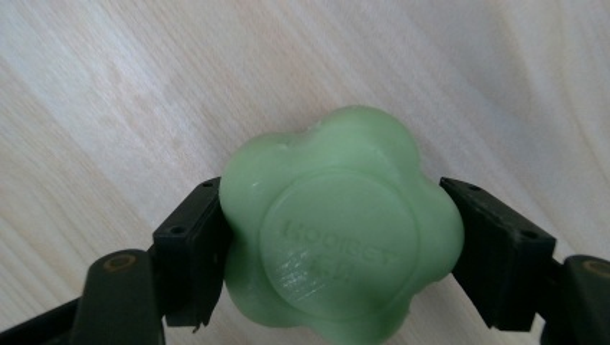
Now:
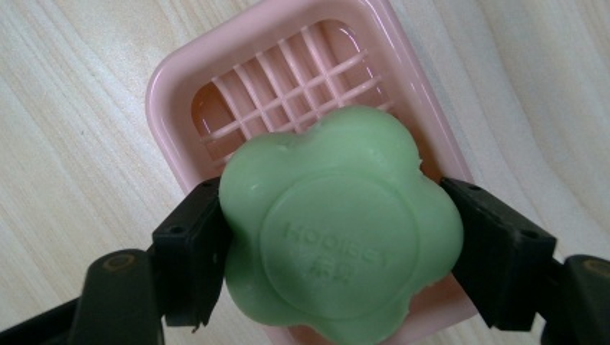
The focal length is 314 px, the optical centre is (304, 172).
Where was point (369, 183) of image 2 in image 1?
moved
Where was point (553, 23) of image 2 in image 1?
out of view
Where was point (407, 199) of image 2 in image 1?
moved
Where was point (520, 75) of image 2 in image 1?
out of view
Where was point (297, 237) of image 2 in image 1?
moved
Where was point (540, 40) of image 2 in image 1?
out of view
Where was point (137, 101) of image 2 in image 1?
out of view
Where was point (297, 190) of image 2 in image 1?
moved
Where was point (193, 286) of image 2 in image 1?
on the gripper
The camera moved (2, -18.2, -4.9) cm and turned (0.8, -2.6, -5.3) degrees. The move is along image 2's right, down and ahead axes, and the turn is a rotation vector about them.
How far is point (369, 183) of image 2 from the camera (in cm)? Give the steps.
Same point in image 1: it moved, so can't triangulate
Depth by eye ≈ 6.5 cm
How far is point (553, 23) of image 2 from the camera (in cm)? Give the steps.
Same point in image 1: out of view, so can't triangulate
Depth by eye ≈ 11.8 cm
